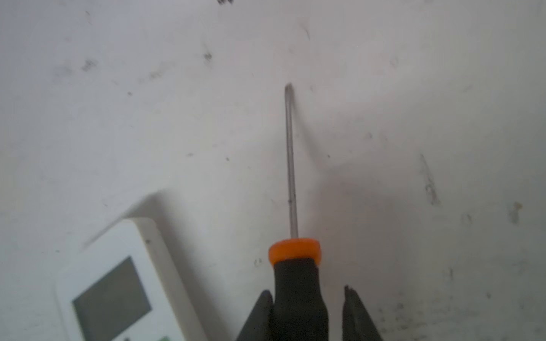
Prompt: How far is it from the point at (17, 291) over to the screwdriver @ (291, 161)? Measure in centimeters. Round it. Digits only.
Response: 17

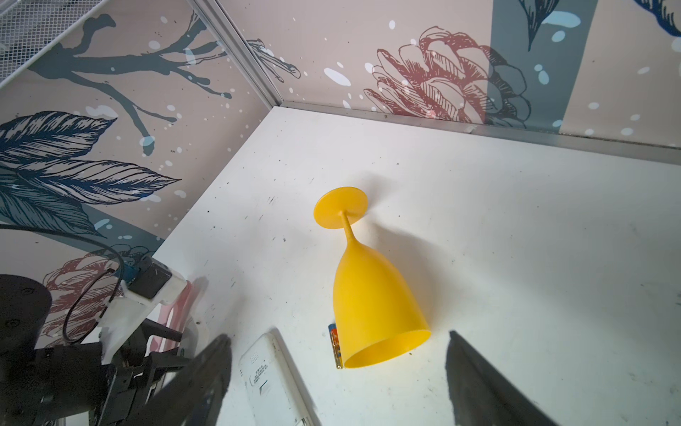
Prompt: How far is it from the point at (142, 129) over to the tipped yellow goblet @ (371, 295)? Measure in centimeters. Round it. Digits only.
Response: 60

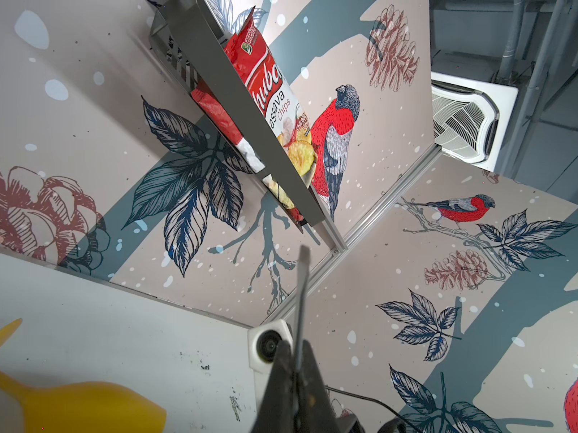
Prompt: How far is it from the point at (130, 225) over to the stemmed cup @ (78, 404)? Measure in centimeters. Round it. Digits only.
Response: 30

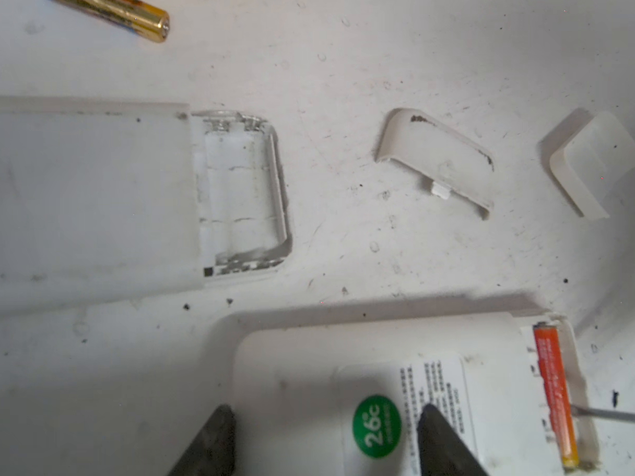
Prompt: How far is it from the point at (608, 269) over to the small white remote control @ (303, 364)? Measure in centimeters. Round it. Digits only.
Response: 16

